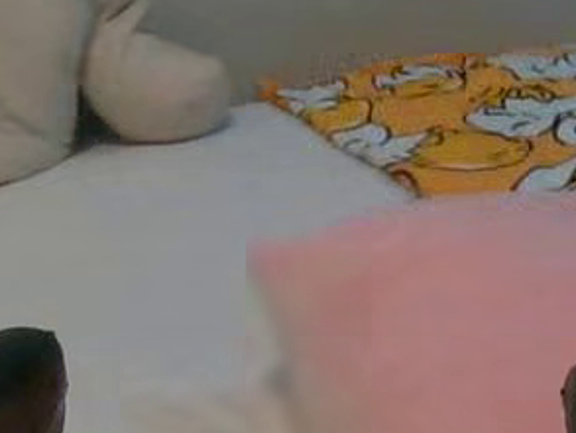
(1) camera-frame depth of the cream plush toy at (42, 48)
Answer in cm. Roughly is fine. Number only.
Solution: 106
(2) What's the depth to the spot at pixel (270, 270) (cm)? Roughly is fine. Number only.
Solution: 45
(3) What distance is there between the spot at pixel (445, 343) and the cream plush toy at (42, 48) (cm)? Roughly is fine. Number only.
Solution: 88
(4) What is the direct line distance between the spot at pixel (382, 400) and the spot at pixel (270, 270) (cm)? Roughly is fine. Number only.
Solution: 16
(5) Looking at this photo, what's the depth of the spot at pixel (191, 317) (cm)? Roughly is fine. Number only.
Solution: 62
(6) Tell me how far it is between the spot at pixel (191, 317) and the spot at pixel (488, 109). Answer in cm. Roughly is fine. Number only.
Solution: 58
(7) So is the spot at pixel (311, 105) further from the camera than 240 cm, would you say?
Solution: no
